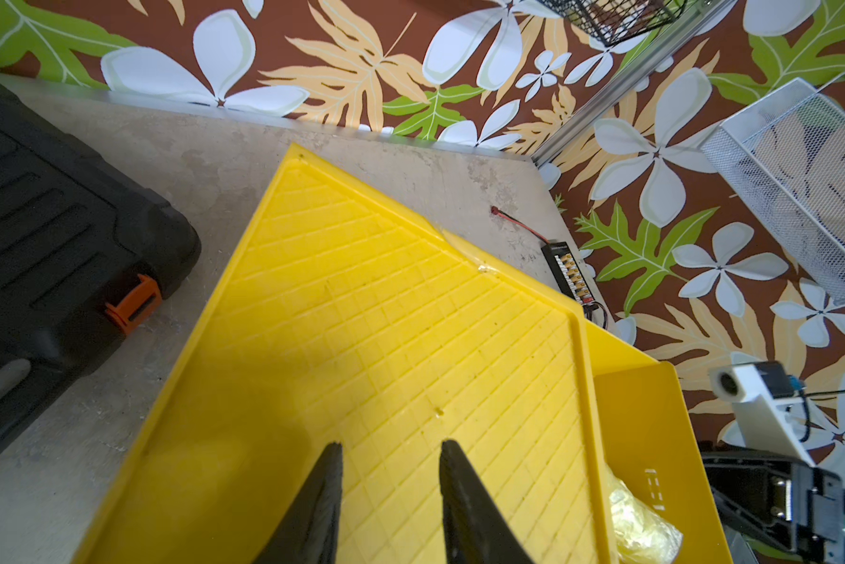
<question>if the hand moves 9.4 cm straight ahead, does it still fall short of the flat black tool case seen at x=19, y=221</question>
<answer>Yes.</answer>
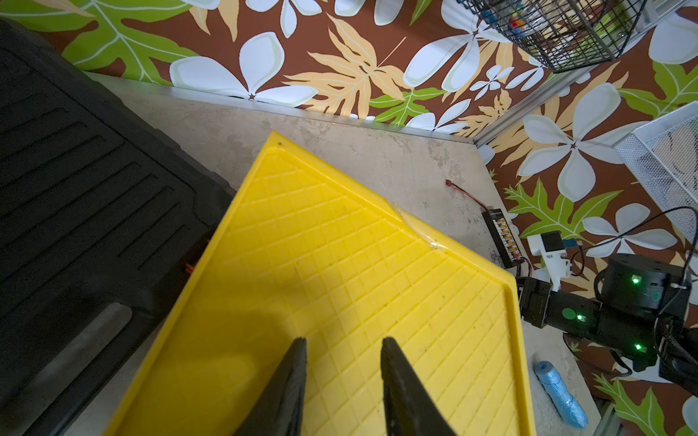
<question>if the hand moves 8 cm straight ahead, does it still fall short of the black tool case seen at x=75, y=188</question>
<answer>Yes.</answer>
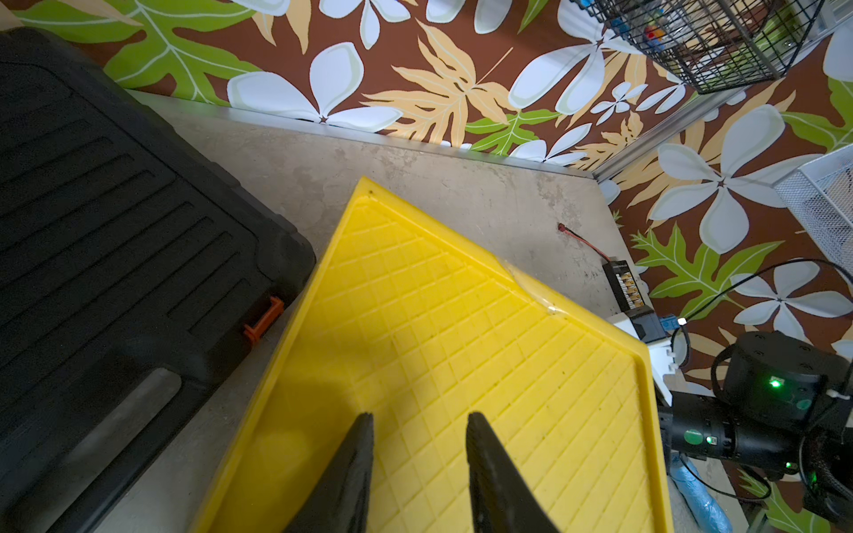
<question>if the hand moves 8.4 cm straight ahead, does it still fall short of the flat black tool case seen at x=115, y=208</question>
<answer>Yes.</answer>
